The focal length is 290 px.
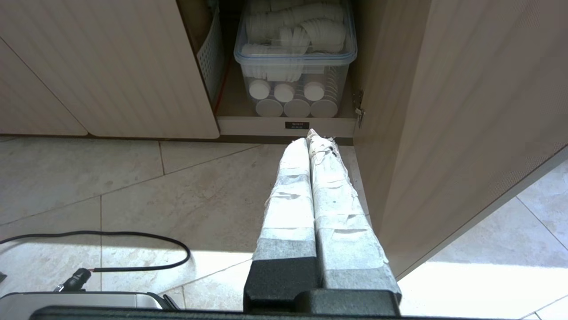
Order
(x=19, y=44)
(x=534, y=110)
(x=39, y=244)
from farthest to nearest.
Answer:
1. (x=39, y=244)
2. (x=19, y=44)
3. (x=534, y=110)

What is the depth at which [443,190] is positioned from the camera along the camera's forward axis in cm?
38.9

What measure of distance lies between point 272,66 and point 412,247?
51.4 cm

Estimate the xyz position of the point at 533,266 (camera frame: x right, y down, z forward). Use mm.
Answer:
(606, 254, 683)

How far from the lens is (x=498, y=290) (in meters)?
0.657

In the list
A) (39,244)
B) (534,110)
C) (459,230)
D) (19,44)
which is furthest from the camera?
(39,244)

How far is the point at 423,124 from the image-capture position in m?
0.434

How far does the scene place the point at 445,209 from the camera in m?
0.386

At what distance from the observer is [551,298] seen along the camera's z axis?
0.642m

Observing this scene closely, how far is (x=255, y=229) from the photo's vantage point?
0.770m

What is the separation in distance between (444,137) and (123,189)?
0.854 m

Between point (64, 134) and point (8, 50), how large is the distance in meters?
0.316

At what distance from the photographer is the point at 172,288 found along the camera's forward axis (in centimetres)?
68.6

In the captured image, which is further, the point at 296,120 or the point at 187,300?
the point at 296,120

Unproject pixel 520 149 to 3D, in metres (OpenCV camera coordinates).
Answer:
(0.215, -0.012, 0.256)

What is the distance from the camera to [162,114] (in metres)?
0.810

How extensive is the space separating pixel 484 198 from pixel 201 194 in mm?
706

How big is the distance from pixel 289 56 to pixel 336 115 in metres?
0.259

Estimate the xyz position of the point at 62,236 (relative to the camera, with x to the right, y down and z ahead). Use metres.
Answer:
(-0.605, 0.201, 0.764)

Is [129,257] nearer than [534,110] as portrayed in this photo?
No

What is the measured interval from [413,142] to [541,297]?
1.765 feet

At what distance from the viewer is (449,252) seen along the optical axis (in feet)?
2.349

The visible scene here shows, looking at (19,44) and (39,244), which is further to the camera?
(39,244)
